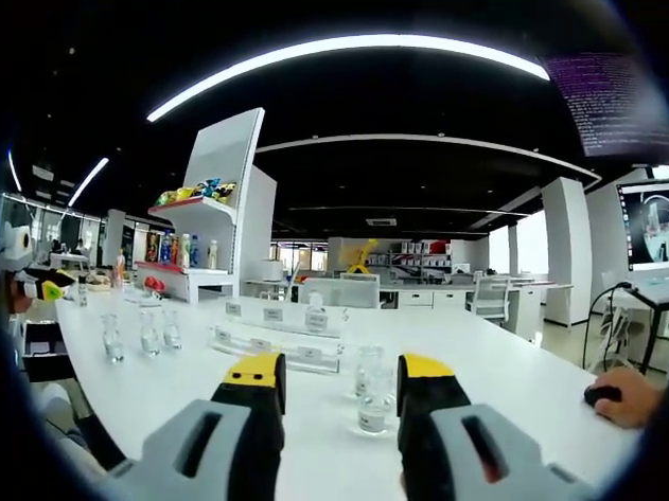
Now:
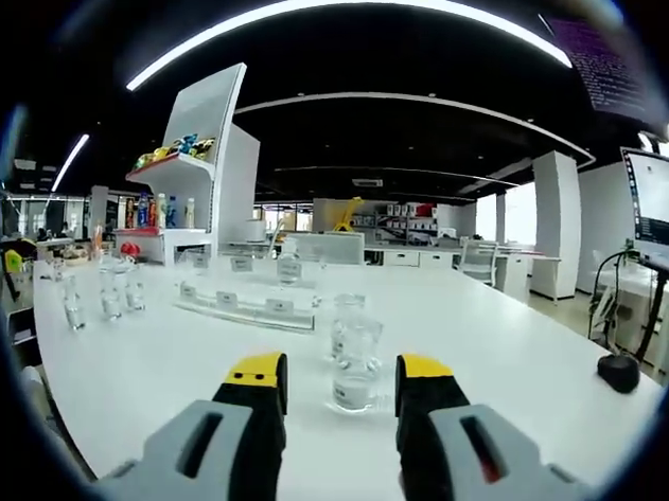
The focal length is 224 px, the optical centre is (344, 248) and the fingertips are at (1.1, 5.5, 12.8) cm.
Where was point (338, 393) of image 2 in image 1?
[363, 421]
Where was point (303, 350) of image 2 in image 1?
[331, 389]
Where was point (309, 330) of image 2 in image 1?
[335, 373]
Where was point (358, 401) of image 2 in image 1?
[377, 427]
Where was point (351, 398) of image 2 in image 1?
[372, 424]
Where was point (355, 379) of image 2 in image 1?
[375, 410]
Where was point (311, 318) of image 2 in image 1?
[336, 361]
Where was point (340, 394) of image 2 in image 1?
[365, 421]
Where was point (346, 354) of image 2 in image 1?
[369, 393]
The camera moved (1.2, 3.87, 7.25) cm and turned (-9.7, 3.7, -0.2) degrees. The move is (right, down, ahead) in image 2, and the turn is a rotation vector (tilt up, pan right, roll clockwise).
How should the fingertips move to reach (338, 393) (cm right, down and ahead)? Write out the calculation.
In image 1: (363, 421)
Lens distortion: too large to triangulate
Depth ~ 17.2 cm
Right of the camera ~ -0.5 cm
Down from the camera ~ 13.2 cm
From the fingertips = (right, down, depth) - fingertips = (-0.5, 13.2, 17.2) - (1.1, 5.5, 12.8) = (-1.6, 7.7, 4.4) cm
Between the fingers? no
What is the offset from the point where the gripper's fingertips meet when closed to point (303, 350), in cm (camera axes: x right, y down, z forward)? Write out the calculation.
In image 1: (331, 389)
Lens distortion: large, but it mostly cancels out here
Corrected for the turn = (331, 389) rotated by (9.7, -3.7, 0.2) degrees = (318, 341)
Shift in x = 318 - 303 = 15 px
Pixels from centre = 318 - 344 = -26 px
Depth = (focal length * move right - pixels from centre * move ahead) / shift = (224 * 1.2 - (-26) * 7.25) / 15 = (268.8 - (-188.5)) / 15 = 457.3 / 15 = 30.5 cm
Right of the camera ~ -6.0 cm
Down from the camera ~ 15.2 cm
From the fingertips = (right, down, depth) - fingertips = (-6.0, 15.2, 30.5) - (1.1, 5.5, 12.8) = (-7.1, 9.7, 17.7) cm
Between the fingers? no
